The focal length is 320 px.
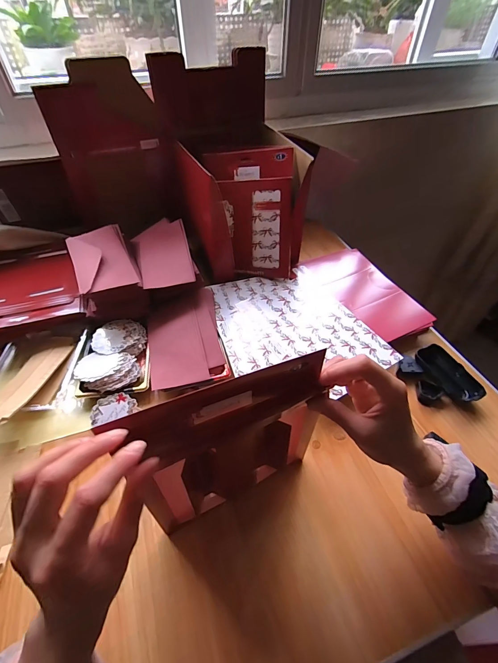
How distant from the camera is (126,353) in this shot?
0.540 m

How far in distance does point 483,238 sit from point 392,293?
3.054ft

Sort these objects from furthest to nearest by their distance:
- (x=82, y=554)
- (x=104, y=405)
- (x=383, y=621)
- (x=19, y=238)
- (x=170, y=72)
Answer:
(x=19, y=238) → (x=170, y=72) → (x=104, y=405) → (x=383, y=621) → (x=82, y=554)

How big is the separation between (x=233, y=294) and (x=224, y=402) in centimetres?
38.3

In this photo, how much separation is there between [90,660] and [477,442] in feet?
1.672

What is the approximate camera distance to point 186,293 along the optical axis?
598 mm

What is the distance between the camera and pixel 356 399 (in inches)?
13.74

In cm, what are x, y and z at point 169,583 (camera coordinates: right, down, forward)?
(-8.8, 28.0, 35.1)

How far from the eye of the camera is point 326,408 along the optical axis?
30.7 cm

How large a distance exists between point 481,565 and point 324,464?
18.4cm

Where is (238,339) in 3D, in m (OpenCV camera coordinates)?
(-0.018, 0.014, 0.553)

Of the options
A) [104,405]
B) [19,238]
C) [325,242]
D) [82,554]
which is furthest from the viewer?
[325,242]

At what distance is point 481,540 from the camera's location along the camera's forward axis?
0.303m

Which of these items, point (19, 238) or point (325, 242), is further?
point (325, 242)

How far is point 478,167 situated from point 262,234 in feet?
3.238

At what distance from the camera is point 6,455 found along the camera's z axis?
444 millimetres

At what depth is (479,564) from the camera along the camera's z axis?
304 millimetres

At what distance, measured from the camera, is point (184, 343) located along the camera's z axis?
555 mm

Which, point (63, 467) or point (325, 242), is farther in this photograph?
point (325, 242)

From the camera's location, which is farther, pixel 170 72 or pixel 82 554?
pixel 170 72

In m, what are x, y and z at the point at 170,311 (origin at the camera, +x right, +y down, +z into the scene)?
(-0.146, -0.038, 0.593)

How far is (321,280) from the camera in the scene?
660mm

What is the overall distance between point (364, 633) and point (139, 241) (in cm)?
69.5
